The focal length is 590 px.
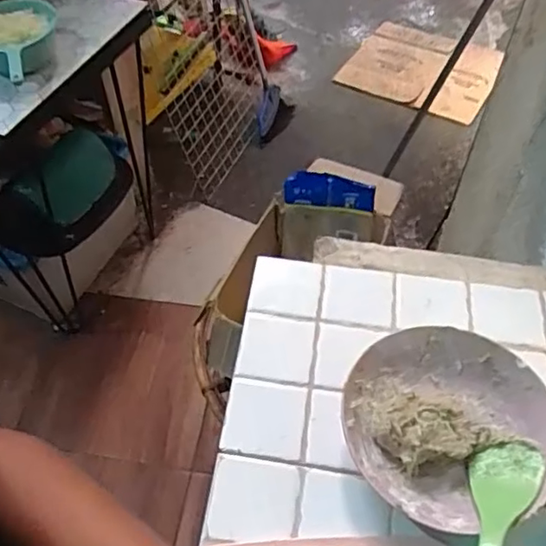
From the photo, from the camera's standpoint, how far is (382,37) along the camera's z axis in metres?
2.623

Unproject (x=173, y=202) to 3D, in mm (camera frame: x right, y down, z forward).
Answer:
(-369, -255, 2157)

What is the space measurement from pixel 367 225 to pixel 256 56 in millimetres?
1395

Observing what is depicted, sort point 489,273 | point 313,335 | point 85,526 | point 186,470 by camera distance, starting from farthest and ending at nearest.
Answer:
point 186,470, point 489,273, point 313,335, point 85,526

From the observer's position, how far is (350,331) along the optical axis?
66.2 cm

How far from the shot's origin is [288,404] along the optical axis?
1.987ft

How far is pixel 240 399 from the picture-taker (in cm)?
60.8

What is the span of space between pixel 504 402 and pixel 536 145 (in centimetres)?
51.1

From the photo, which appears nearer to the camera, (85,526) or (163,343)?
(85,526)

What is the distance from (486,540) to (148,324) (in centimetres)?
143.7

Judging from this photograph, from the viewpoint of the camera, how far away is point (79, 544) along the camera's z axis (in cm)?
30.5

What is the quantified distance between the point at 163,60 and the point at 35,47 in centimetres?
100.1

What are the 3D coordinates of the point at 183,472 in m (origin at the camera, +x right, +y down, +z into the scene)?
(-0.233, 0.518, 1.503)

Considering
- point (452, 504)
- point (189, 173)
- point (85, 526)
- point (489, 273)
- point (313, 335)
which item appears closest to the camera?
point (85, 526)

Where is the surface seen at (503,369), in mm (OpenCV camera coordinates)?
(228, 97, 596)

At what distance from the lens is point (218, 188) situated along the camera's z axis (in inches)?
85.20

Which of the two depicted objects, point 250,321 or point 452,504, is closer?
point 452,504

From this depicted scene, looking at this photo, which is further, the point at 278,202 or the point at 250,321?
the point at 278,202

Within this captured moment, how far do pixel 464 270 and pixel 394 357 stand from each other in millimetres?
184

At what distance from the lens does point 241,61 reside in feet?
7.609

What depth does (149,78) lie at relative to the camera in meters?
2.123

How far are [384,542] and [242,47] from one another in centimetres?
209.6

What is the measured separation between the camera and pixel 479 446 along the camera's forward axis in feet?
1.838
